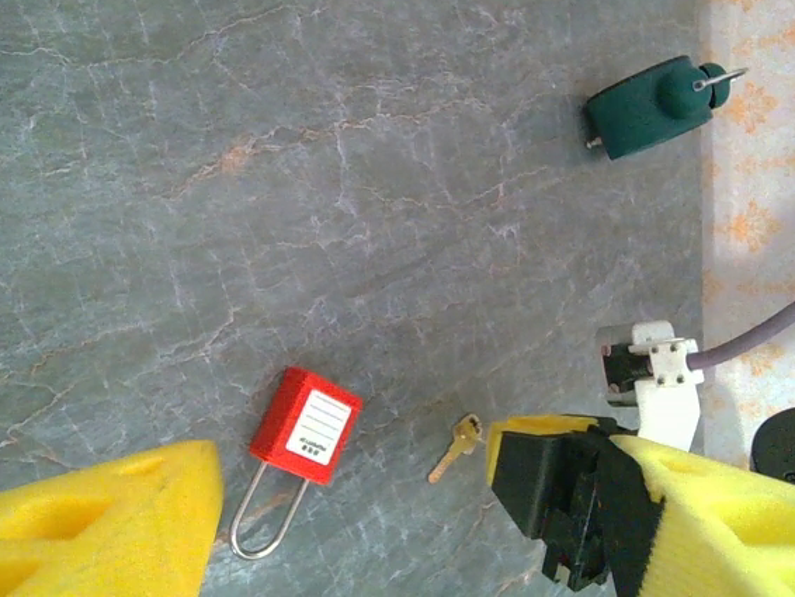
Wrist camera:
Suppose the key at 452,447 and the red padlock swapped spots. In the image, which side of the key at 452,447 would the red padlock then be on: left or right?
Answer:
Right.
Seen from the camera, does reaching the red padlock from its left put the hand between the key at 452,447 and the red padlock?
Answer:
No.
